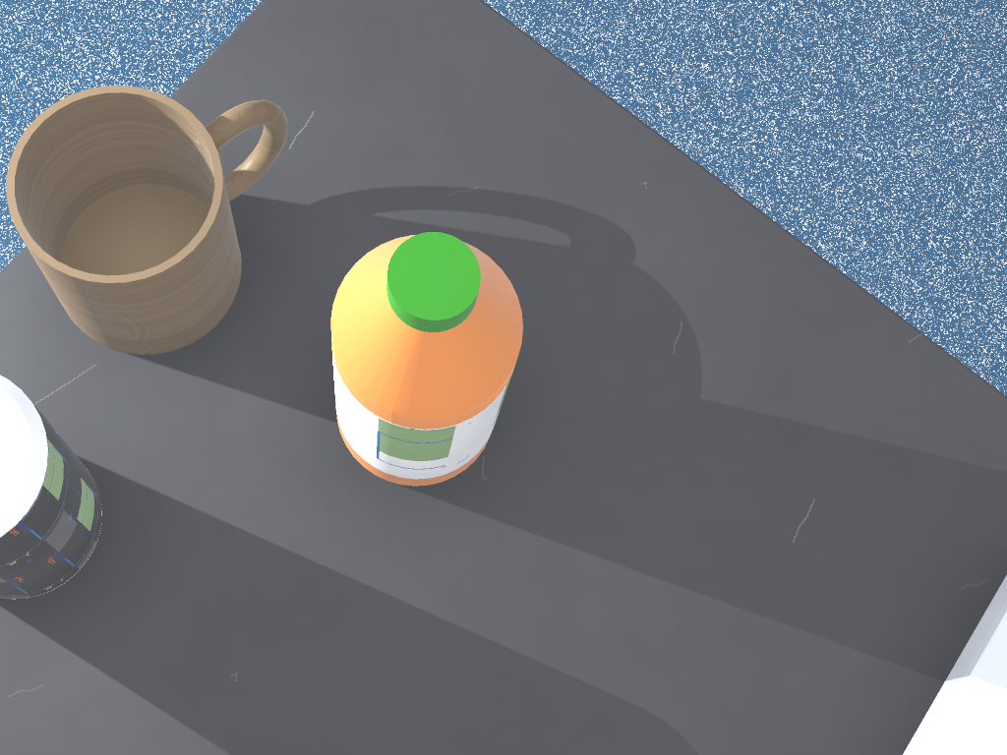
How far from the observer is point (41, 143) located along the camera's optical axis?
0.59 m

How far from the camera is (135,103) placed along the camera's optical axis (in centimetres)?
59.3

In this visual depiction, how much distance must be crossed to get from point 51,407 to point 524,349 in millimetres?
201

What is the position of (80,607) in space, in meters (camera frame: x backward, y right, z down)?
(-0.624, -0.172, 0.093)

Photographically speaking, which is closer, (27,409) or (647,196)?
(27,409)

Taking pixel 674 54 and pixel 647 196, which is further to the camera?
pixel 674 54

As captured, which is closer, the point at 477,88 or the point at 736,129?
the point at 477,88

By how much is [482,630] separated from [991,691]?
0.21 metres

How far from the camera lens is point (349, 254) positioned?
2.213 feet

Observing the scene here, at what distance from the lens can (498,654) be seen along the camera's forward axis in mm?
634

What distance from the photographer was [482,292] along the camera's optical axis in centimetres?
52.1

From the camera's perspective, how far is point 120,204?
2.188 ft

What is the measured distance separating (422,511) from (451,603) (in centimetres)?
4.0

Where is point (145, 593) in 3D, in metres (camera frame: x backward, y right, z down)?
(-0.628, -0.146, 0.088)

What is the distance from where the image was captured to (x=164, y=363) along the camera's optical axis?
2.146 ft

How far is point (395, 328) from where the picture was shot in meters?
0.51

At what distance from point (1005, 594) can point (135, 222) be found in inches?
15.83

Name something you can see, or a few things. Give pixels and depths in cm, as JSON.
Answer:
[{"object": "bottle", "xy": [422, 356], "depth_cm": 51.5}]
